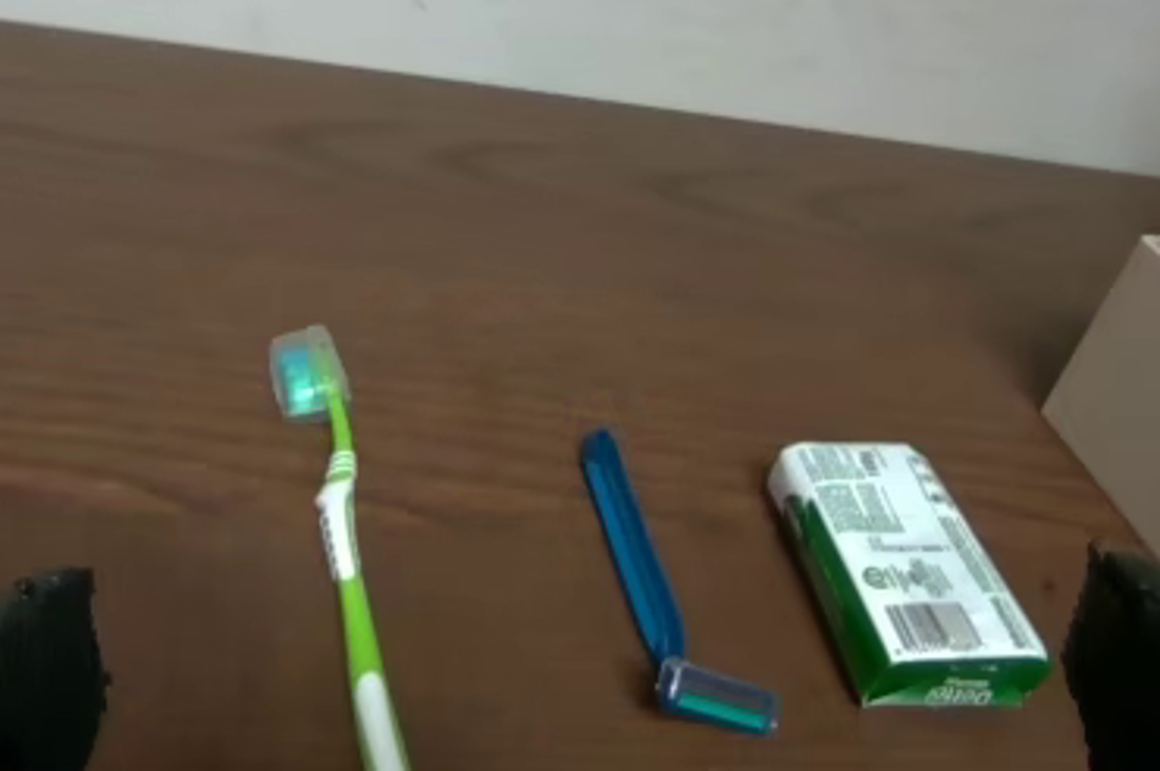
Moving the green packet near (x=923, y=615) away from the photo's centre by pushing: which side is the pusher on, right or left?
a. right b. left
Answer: b. left
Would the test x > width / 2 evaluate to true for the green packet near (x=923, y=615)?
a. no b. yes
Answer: b. yes
